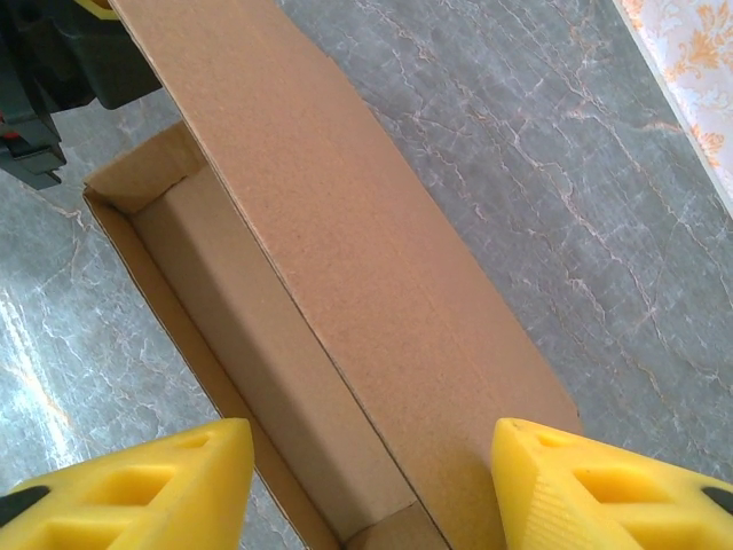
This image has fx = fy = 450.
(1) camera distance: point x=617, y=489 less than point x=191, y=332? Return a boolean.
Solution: True
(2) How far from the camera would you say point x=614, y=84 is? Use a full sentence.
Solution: As far as I can tell, point x=614, y=84 is 37.2 centimetres from the camera.
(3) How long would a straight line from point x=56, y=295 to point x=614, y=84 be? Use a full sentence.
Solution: The distance separating point x=56, y=295 and point x=614, y=84 is roughly 44.9 centimetres.
